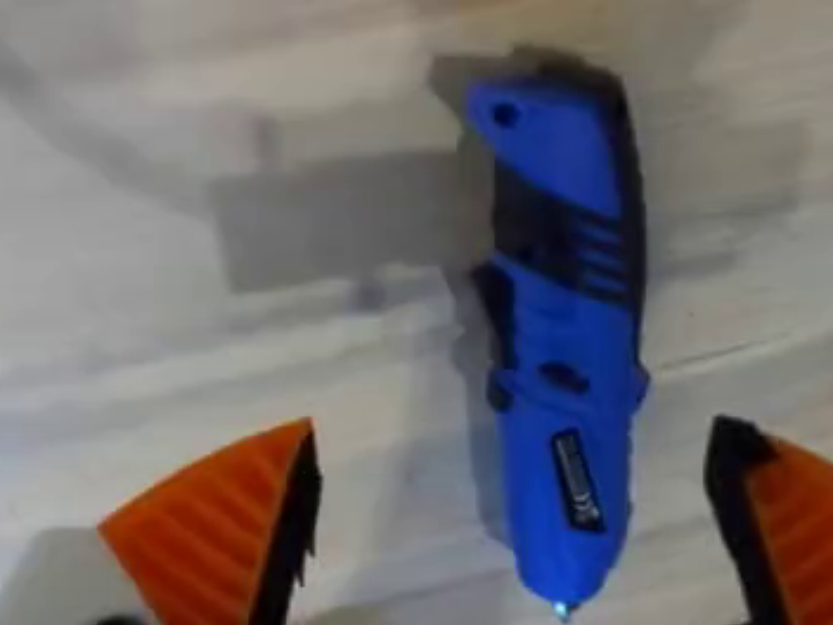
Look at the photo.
2.1 cm wide hole, the screwdriver at 554,334 pass or not
Write 1 for yes and 0 for no. Answer: 0
What's the distance from my viewpoint to the screwdriver at 554,334, in centimetres? Leave out the unit. Answer: 26.2
How long is the screwdriver at 554,334 in reality, in centimetres? Leave out the unit. Answer: 19.2
